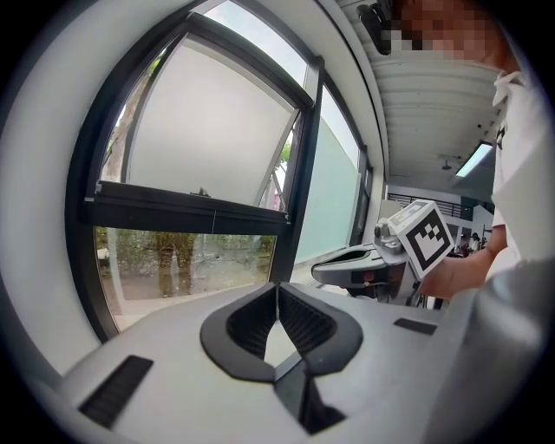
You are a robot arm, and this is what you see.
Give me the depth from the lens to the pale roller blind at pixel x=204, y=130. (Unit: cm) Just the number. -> 52.8
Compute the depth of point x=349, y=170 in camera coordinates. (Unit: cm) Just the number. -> 161.0
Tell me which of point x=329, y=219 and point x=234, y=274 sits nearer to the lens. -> point x=234, y=274
